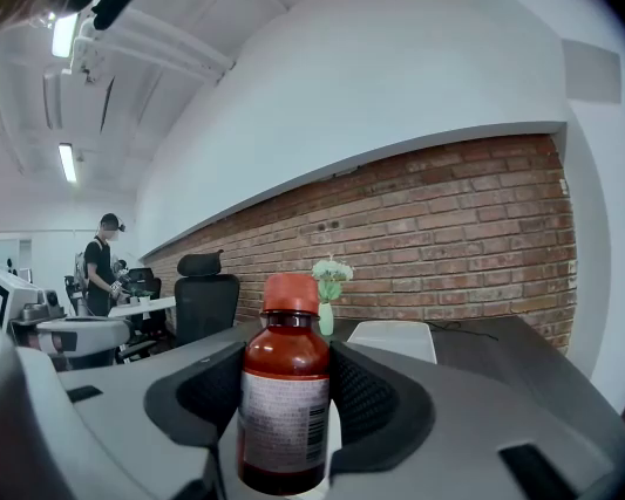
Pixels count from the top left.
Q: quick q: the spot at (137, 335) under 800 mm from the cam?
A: No
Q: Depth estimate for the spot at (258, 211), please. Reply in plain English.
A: The spot at (258, 211) is at a depth of 1106 mm.
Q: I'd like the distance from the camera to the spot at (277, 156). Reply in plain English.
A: The camera sees the spot at (277, 156) at a depth of 843 mm.
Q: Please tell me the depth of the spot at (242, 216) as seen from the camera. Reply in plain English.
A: From the lens, the spot at (242, 216) is about 1192 mm away.
